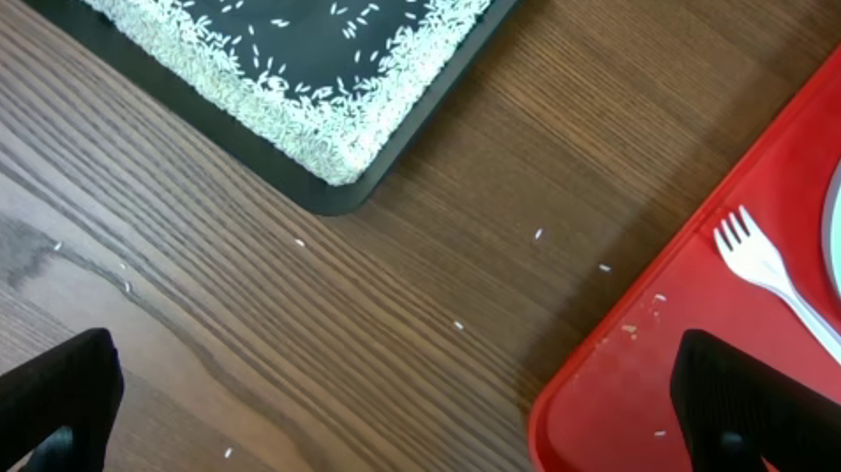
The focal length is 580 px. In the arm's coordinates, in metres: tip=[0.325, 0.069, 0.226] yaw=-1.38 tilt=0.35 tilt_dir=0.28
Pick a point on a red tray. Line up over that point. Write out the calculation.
Red tray: at (602, 418)
Going straight down, the gripper lands at: (412, 170)
Gap right in the image ≈ 0.117 m
Gap up in the image ≈ -0.151 m
Image right, in the arm's axes = (cos(yaw), sin(yaw)) = (cos(-1.38), sin(-1.38)) = (0.190, -0.982)
Image up, in the arm's axes = (-sin(yaw), cos(yaw)) = (0.982, 0.190)
Move = gap right * image right + gap up * image up = 0.117 * (0.190, -0.982) + (-0.151) * (0.982, 0.190) = (-0.126, -0.144) m
Goal = tip + move = (0.325, 0.069) + (-0.126, -0.144) = (0.199, -0.075) m
Distance to move = sqrt((-0.126)^2 + (-0.144)^2) = 0.191 m
Already lined up (within 0.02 m)? 0.191 >= 0.02, so no
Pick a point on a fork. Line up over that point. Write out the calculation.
Fork: at (750, 254)
Going straight down, the gripper lands at: (412, 170)
Gap right in the image ≈ 0.193 m
Gap up in the image ≈ -0.045 m
Image right, in the arm's axes = (cos(yaw), sin(yaw)) = (cos(-1.38), sin(-1.38)) = (0.190, -0.982)
Image up, in the arm's axes = (-sin(yaw), cos(yaw)) = (0.982, 0.190)
Move = gap right * image right + gap up * image up = 0.193 * (0.190, -0.982) + (-0.045) * (0.982, 0.190) = (-0.008, -0.198) m
Goal = tip + move = (0.325, 0.069) + (-0.008, -0.198) = (0.317, -0.129) m
Distance to move = sqrt((-0.008)^2 + (-0.198)^2) = 0.198 m
Already lined up (within 0.02 m)? 0.198 >= 0.02, so no
